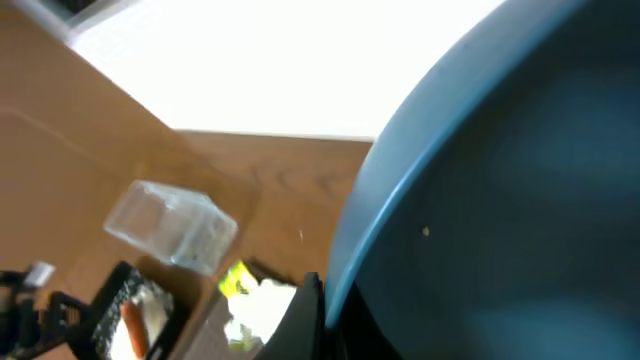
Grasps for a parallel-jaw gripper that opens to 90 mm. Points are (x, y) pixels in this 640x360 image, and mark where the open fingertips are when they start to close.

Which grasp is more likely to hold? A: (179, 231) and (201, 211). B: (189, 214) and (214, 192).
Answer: B

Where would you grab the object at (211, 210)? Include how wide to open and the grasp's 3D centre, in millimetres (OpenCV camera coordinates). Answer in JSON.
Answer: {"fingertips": [[190, 219], [207, 189]], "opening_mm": 68, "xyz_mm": [-232, 50, 637]}

